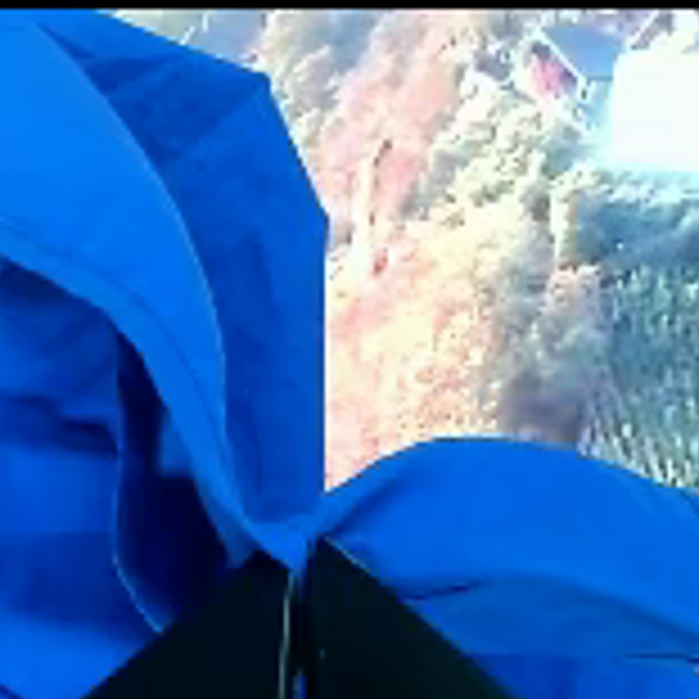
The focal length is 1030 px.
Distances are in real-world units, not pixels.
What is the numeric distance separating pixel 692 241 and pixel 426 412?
0.115 metres

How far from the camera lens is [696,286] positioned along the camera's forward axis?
0.386 m

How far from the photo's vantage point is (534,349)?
0.398 meters

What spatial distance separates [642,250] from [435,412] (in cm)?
9.7

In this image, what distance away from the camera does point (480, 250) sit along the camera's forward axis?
0.410 m

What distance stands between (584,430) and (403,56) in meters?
0.167

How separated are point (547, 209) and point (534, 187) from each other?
0.011 meters

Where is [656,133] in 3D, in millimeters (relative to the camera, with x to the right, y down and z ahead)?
(113, -79, 399)

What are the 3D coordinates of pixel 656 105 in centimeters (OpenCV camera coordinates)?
(11.3, -8.9, 40.0)

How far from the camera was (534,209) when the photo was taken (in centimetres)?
40.7

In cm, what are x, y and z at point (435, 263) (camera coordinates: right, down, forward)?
(3.3, -3.3, 41.3)

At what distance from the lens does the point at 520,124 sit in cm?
41.4

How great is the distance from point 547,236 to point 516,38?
80 millimetres

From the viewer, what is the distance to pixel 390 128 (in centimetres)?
42.7

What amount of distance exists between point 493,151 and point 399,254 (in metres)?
0.054

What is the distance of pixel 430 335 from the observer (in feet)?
1.340

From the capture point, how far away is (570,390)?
15.40 inches

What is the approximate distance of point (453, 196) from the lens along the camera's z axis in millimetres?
416
